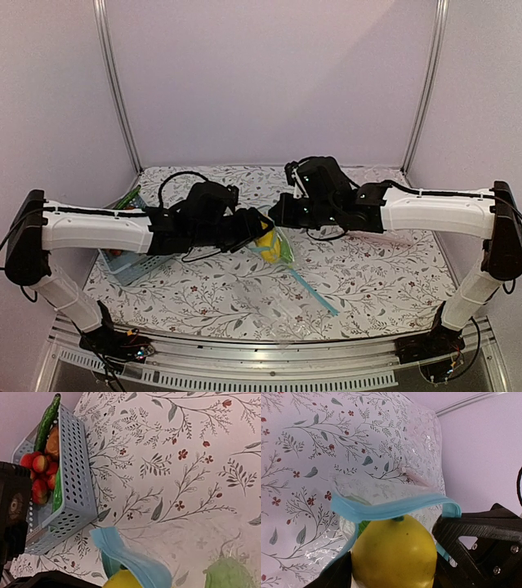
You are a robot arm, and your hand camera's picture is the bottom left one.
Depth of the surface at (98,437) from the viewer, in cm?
50.8 cm.

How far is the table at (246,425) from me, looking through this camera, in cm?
30.0 cm.

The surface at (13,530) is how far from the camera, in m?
0.128 m.

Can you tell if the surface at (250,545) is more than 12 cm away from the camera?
Yes.

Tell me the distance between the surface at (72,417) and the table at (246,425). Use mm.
381 mm.

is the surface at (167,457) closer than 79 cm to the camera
Yes.

